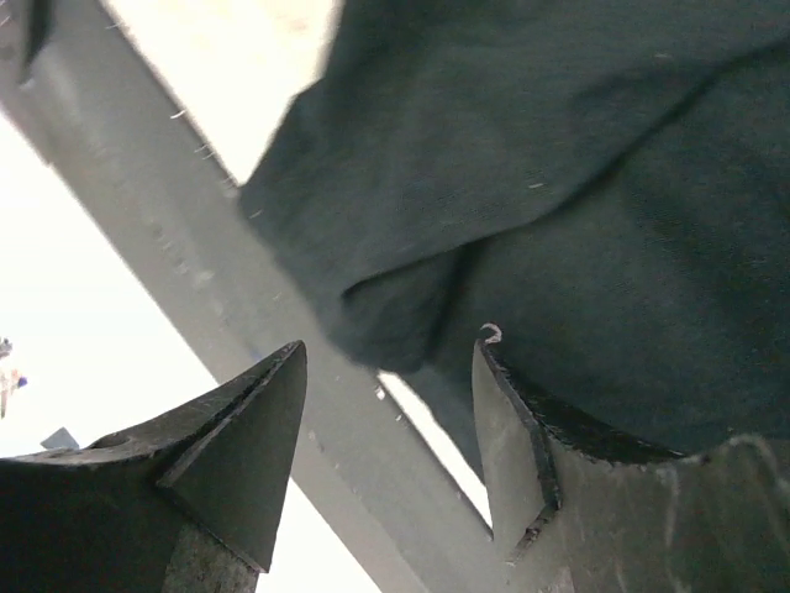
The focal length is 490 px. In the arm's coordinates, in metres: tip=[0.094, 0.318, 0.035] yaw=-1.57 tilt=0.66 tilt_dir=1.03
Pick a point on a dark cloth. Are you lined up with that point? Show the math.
Dark cloth: at (558, 172)
Spot straight below the gripper: (409, 334)
Gap right in the picture ~ 0.039 m
Gap up in the picture ~ 0.059 m
Picture right, in the arm's axes = (cos(yaw), sin(yaw)) = (cos(-1.57), sin(-1.57)) = (0.001, -1.000)
Picture up, in the arm's axes = (-sin(yaw), cos(yaw)) = (1.000, 0.001)
Move = gap right * picture right + gap up * picture up = 0.039 * (0.001, -1.000) + 0.059 * (1.000, 0.001) = (0.059, -0.039) m
New position = tip + move = (0.094, 0.318) + (0.059, -0.039) = (0.153, 0.279) m
Length of the move = sqrt(0.059**2 + (-0.039)**2) = 0.071 m
Lined up (within 0.02 m)? 0.071 >= 0.02, so no
